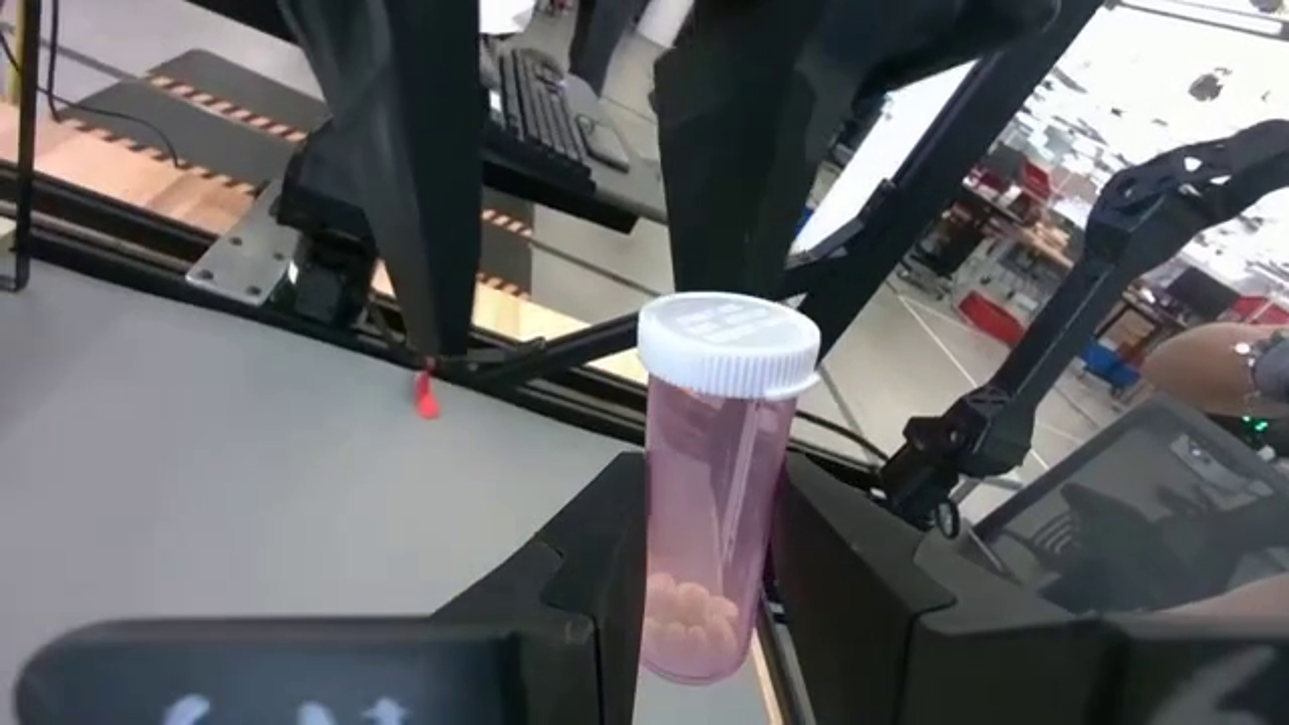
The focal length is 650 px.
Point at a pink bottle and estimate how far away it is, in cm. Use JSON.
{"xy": [718, 484], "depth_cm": 9.2}
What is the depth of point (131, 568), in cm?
31.0
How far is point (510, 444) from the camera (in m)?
0.51
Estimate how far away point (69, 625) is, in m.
0.28
